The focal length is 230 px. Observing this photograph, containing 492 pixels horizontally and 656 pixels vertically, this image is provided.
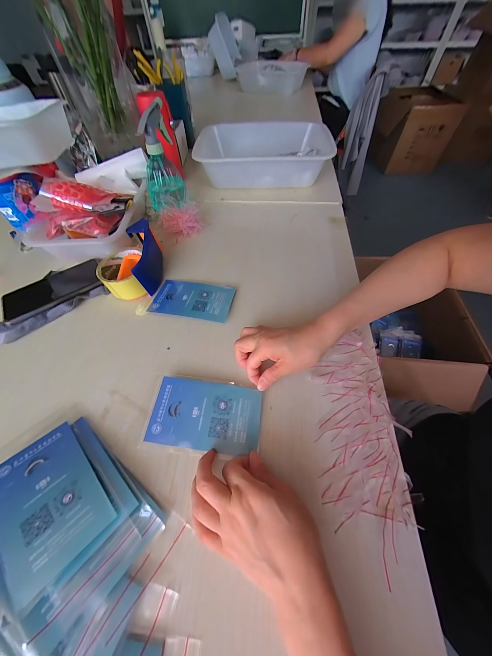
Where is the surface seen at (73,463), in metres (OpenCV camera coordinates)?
(-0.191, 0.150, 0.252)

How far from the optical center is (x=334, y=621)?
0.158 meters

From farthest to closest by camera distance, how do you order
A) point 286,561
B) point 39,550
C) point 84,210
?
point 84,210
point 39,550
point 286,561

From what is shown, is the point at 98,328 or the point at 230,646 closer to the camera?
the point at 230,646

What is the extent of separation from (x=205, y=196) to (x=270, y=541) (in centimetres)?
65.3

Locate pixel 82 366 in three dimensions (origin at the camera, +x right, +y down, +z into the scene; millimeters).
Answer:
(-239, 57, 333)

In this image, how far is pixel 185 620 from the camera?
0.198 meters

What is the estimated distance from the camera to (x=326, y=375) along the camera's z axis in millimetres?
313

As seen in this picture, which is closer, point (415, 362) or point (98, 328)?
point (98, 328)

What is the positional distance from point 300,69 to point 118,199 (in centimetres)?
131.0

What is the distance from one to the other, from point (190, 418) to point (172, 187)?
19.78 inches

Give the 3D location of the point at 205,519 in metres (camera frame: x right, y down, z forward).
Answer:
(-0.037, 0.176, 0.209)

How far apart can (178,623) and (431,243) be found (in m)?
0.477

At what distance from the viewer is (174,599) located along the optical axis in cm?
20.4

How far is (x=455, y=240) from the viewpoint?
278 mm

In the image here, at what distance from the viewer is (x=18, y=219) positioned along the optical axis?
0.448 meters

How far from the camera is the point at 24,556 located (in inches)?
7.91

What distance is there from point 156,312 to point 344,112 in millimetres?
1890

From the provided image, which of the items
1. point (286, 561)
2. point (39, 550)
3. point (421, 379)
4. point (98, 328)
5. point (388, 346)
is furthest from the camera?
point (388, 346)

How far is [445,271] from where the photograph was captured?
0.286 m

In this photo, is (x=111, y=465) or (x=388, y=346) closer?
(x=111, y=465)

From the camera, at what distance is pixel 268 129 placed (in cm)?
63.1

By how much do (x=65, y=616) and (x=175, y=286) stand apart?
38.4 cm
